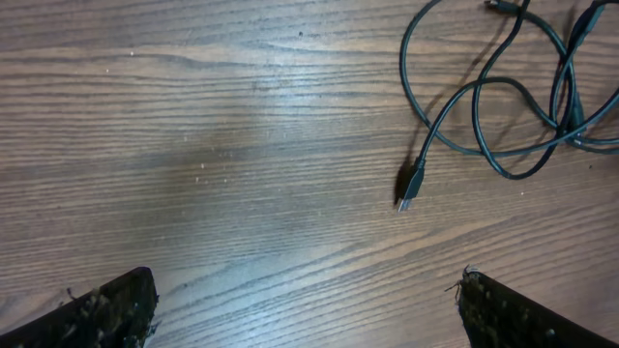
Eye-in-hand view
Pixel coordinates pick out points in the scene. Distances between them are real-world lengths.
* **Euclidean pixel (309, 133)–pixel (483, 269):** 21.6 cm.
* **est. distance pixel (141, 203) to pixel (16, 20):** 13.5 cm.
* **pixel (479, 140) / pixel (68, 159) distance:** 30.2 cm.
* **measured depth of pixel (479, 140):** 24.8 cm.
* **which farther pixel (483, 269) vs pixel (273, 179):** Pixel (483, 269).
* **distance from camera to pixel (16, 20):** 19.4 cm.
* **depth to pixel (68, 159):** 21.3 cm.
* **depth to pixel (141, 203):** 22.8 cm.
